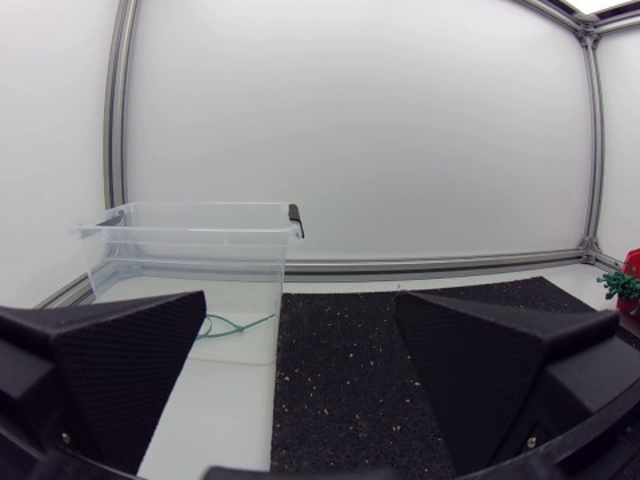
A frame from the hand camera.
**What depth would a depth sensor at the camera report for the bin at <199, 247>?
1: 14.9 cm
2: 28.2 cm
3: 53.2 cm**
2

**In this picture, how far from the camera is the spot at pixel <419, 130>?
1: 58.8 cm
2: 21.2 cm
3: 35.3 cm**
1

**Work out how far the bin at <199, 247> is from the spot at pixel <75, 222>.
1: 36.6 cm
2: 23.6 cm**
1

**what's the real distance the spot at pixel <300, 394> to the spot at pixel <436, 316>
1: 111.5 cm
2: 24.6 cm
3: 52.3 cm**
2

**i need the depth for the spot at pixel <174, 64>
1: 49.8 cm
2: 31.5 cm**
1

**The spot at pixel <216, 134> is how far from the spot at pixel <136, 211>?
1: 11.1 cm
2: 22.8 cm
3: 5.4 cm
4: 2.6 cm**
2

